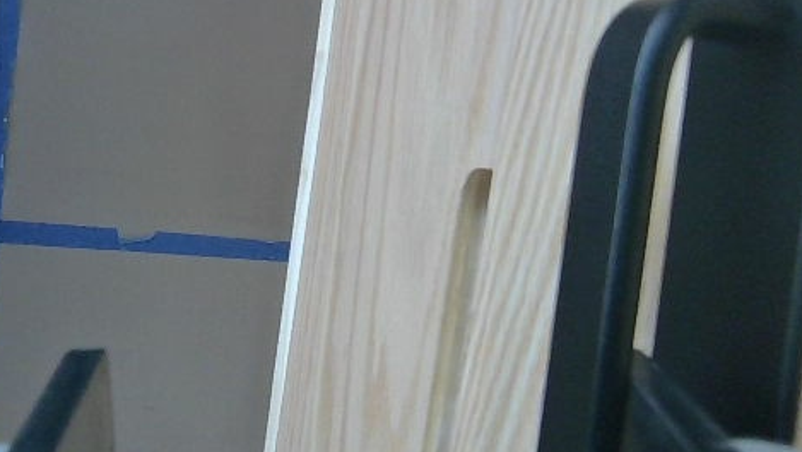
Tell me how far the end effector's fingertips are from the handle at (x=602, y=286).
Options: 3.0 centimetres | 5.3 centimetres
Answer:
5.3 centimetres
